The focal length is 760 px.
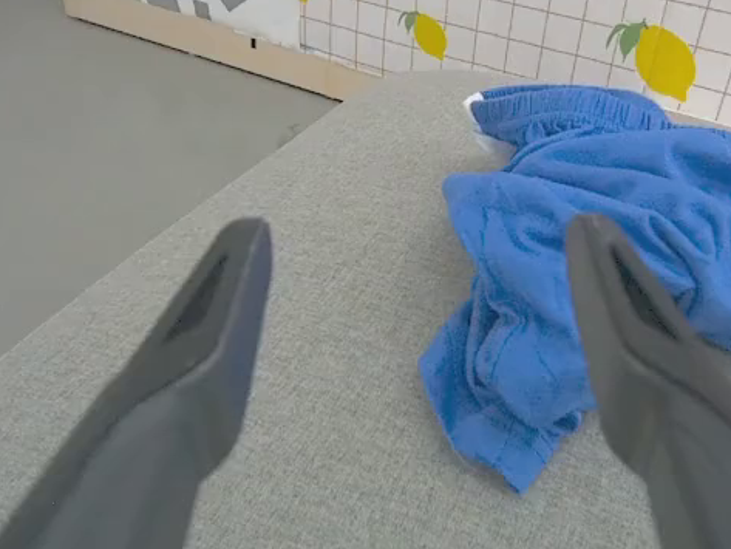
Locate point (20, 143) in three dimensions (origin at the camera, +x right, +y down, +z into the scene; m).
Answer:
(-0.530, -0.203, 1.156)

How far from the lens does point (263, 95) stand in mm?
1282

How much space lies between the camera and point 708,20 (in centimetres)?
88.8

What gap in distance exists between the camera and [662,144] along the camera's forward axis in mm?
285

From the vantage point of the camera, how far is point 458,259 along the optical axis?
35.5 centimetres

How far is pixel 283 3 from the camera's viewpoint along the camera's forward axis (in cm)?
118.3

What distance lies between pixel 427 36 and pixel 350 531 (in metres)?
0.952

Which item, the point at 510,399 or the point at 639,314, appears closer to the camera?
the point at 639,314

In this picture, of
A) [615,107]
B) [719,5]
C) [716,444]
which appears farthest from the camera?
[719,5]

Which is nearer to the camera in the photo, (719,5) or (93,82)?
(719,5)

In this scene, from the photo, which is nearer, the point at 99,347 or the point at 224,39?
the point at 99,347

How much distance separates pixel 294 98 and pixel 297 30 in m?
0.120

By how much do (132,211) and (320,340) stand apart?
2.576 feet

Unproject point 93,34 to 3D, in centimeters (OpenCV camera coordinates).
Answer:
(-53.6, -47.1, 145.3)

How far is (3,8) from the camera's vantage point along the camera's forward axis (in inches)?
61.28

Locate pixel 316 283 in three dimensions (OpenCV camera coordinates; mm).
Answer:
(-23, 3, 343)

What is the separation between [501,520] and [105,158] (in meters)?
1.009

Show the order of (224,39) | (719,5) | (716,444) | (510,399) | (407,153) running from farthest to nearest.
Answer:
(224,39) > (719,5) > (407,153) > (510,399) > (716,444)

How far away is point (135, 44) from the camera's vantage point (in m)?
1.432

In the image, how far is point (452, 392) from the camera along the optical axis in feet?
0.903

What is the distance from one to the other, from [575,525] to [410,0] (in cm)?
95.3

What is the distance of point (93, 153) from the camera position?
3.737 feet

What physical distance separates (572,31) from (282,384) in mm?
833
